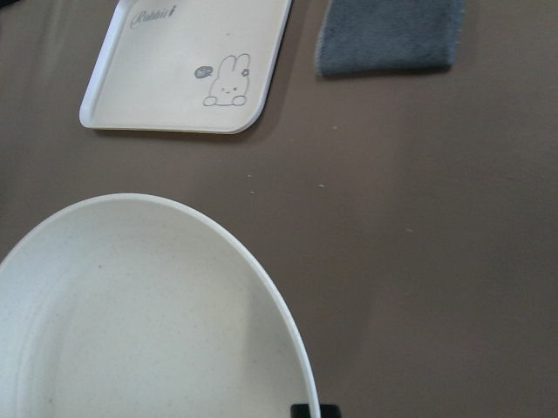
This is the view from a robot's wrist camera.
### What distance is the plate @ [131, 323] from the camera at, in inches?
8.0 inches

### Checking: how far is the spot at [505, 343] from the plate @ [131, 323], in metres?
0.228 metres

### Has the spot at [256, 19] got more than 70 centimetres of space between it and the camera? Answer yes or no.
no

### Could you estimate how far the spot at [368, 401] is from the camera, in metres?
0.289 metres

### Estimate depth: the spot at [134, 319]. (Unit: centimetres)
20.3 centimetres

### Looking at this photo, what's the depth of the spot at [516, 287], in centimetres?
26.4 centimetres

